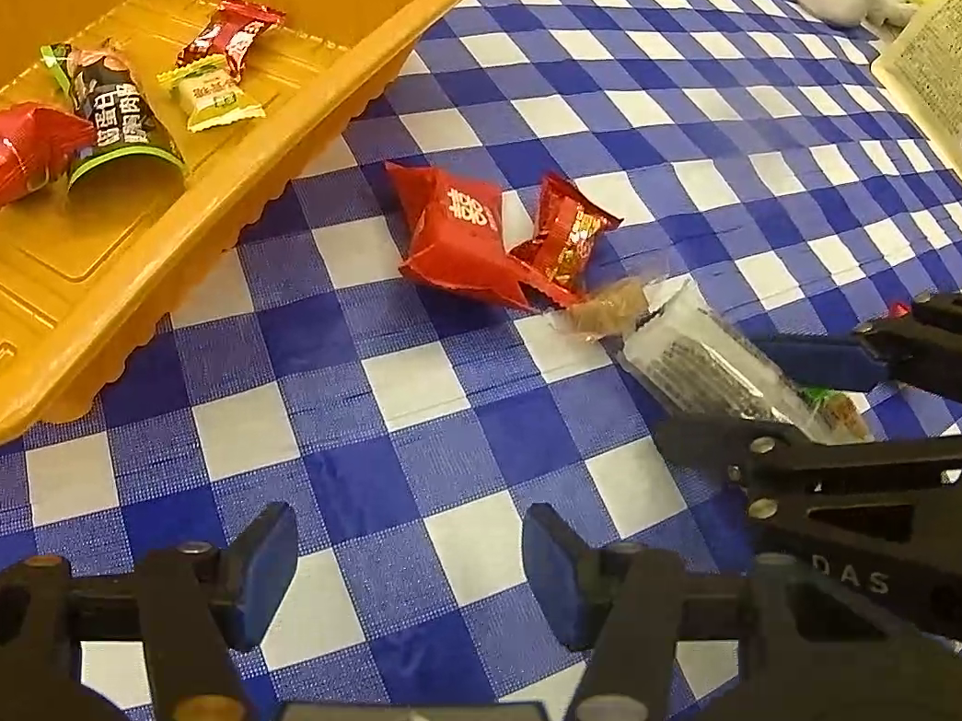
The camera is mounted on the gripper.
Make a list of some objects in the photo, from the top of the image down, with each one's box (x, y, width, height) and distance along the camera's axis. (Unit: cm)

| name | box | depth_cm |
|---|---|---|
| black snack packet | [41, 42, 144, 143] | 23.4 |
| yellow candy packet | [157, 54, 107, 78] | 25.4 |
| red snack packet | [388, 163, 142, 147] | 21.1 |
| red snack packet | [510, 172, 111, 136] | 23.6 |

